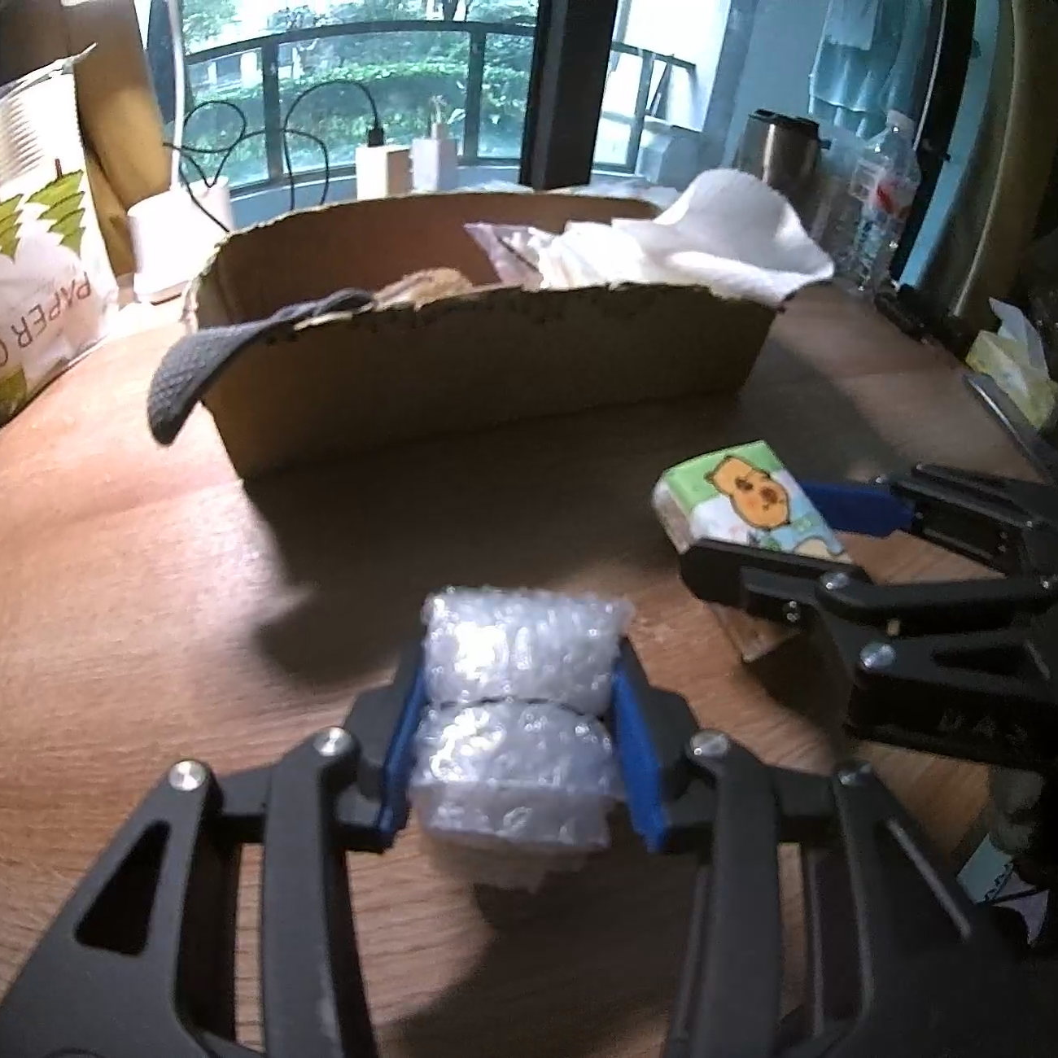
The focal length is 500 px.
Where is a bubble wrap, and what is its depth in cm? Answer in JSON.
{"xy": [490, 644], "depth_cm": 10.0}
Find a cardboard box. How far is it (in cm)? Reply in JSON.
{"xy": [495, 354], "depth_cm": 17.2}
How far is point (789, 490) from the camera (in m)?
0.148
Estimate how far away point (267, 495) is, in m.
0.175
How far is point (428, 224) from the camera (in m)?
0.234
